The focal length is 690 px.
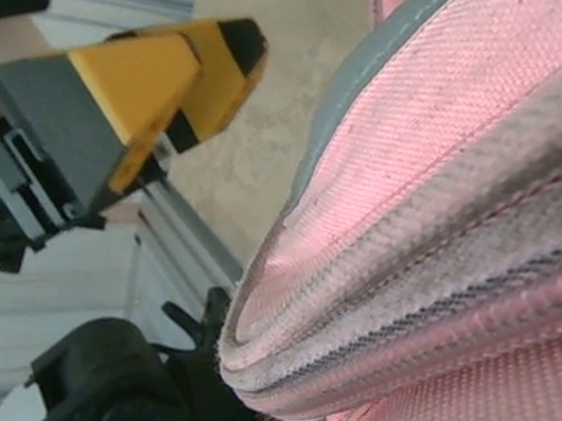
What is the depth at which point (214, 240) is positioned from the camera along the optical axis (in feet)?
2.019

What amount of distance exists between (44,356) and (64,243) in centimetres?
34.9

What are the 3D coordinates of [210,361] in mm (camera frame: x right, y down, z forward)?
(-49, 108, 491)

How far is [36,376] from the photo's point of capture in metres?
0.448

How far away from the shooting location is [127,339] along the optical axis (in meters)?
0.456

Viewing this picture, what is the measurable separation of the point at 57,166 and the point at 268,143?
28.1 centimetres

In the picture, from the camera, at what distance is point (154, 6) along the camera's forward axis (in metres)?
0.701

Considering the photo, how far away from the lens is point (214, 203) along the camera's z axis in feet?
2.018

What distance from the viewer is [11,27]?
292mm

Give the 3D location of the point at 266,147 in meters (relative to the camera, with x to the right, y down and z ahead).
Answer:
(-0.009, -0.047, 0.529)

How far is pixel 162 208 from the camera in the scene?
724 millimetres

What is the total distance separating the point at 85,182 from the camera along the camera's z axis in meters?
0.253

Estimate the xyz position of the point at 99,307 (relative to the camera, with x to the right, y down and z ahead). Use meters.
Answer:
(-0.214, 0.117, 0.842)

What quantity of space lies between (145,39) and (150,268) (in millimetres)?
533

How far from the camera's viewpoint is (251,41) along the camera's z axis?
297 millimetres
